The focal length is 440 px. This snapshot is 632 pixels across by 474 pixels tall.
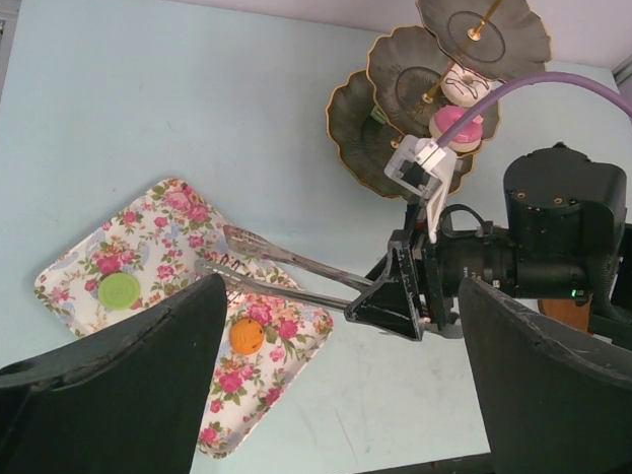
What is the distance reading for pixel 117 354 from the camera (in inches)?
3.37

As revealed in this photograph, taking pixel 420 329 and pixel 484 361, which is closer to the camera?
pixel 484 361

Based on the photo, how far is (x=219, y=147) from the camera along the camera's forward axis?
0.630 metres

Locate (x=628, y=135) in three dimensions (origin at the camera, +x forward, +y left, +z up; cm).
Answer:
(84.2, -63.8, 20.8)

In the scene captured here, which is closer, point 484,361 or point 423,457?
point 484,361

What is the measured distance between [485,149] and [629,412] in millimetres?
749

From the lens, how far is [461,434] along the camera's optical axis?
0.560 metres

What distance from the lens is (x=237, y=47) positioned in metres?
0.699

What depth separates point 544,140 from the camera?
2.561 ft

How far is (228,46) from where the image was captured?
0.696 metres

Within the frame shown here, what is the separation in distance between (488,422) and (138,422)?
0.289 feet

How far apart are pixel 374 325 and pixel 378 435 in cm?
22.2

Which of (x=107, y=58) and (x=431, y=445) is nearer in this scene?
(x=431, y=445)

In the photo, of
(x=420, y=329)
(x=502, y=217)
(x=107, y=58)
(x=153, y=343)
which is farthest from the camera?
(x=502, y=217)

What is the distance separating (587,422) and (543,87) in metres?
0.923

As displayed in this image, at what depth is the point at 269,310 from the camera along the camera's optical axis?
56.1cm

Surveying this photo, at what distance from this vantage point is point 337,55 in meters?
0.739

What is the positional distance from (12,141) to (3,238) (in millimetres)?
130

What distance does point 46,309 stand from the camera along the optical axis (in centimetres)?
51.1

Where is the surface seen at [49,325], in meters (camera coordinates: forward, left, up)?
(0.505, 0.298, -0.099)

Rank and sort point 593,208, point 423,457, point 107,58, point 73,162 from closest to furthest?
point 593,208
point 423,457
point 73,162
point 107,58

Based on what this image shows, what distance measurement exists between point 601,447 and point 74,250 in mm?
568

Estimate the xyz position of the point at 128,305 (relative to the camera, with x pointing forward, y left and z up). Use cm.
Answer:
(52.6, 21.9, -8.0)
